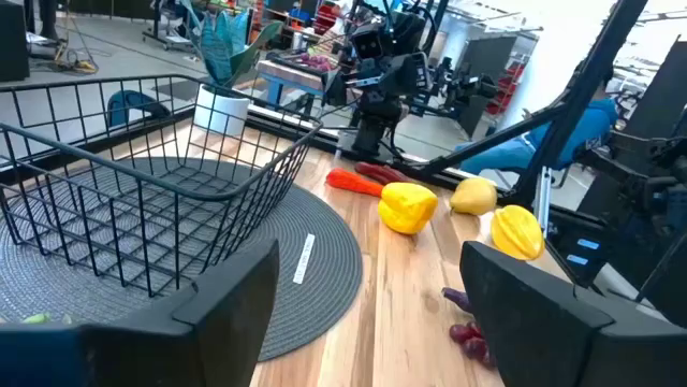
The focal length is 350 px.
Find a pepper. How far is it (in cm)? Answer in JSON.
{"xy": [409, 202], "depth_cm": 49.0}
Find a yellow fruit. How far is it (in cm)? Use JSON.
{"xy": [473, 199], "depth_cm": 62.8}
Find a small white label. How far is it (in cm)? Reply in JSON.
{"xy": [304, 259], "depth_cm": 39.0}
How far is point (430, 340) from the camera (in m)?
0.337
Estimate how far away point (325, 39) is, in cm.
199.3
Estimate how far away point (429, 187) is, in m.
0.728
